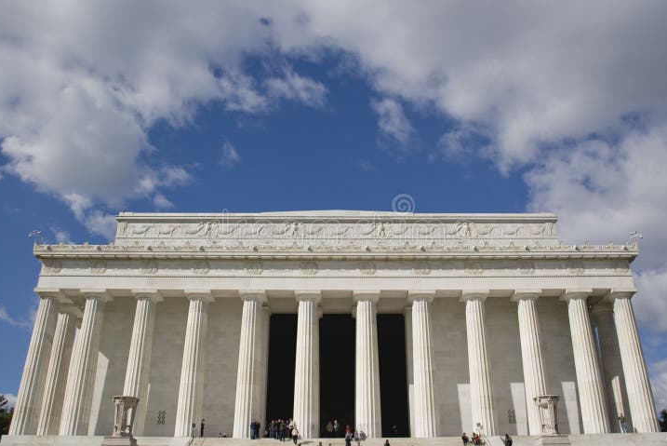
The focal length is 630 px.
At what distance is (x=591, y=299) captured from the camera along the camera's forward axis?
150ft

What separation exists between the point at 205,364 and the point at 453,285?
18.3 m

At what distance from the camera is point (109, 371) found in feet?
149

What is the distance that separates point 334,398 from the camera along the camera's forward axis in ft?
157

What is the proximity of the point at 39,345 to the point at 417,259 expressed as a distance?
2626 cm

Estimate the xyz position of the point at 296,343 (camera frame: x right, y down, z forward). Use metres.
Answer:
(-2.80, 9.06, 47.78)

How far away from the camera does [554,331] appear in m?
46.0

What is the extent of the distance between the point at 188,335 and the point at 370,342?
12.4m

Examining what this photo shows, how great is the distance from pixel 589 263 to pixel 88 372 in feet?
115

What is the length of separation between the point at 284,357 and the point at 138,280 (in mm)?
12216

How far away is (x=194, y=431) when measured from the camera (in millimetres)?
40539

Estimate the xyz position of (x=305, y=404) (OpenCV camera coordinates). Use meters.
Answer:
(-1.79, 11.66, 40.71)

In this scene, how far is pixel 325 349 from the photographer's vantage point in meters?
49.1

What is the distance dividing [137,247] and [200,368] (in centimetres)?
968

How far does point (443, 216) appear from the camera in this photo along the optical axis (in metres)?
48.1

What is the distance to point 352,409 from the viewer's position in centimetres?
4779

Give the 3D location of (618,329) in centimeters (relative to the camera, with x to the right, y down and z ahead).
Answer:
(1963, 732, 4325)

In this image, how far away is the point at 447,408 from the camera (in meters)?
43.9
